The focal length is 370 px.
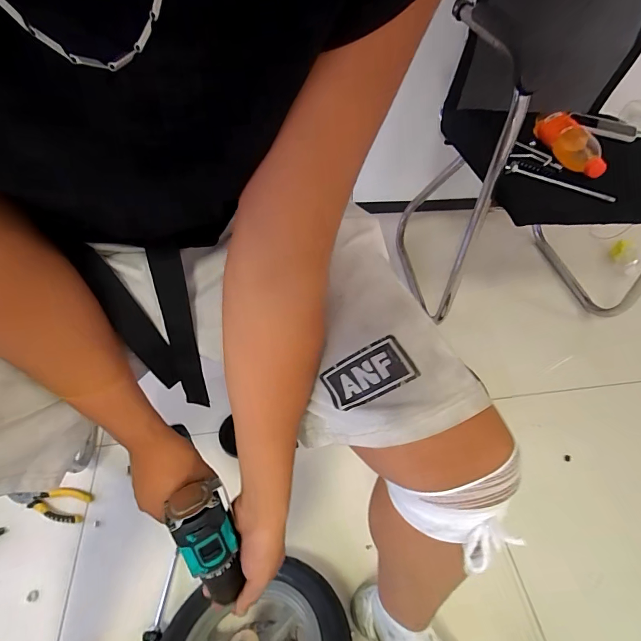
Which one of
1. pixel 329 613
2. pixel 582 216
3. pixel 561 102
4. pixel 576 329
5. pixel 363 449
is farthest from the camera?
pixel 576 329

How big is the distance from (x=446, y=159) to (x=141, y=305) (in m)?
1.161

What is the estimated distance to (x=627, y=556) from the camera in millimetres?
1128

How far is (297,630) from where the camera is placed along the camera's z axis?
0.609 meters

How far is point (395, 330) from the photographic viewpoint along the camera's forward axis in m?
0.327

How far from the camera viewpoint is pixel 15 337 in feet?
0.940

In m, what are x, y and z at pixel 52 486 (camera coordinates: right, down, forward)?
(-0.300, 0.185, 0.416)

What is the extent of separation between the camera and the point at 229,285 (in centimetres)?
31.1

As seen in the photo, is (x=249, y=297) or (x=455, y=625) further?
(x=455, y=625)

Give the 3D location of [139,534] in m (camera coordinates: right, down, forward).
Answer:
(-0.337, 0.398, 0.692)

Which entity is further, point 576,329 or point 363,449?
point 576,329

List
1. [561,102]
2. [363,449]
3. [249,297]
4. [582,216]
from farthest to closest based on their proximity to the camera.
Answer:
[561,102], [582,216], [363,449], [249,297]

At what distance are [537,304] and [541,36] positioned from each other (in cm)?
76.9

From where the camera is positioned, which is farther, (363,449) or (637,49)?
(637,49)

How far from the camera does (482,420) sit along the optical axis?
0.333 meters

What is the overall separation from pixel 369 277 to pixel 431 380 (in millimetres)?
110

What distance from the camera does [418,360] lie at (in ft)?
1.042

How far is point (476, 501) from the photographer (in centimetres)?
30.1

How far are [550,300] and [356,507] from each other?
3.119ft

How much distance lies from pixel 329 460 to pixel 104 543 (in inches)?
17.64

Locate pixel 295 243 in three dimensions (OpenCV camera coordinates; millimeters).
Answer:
(-18, -55, 265)

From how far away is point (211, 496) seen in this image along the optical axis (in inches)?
15.47

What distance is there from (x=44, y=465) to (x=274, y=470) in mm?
247
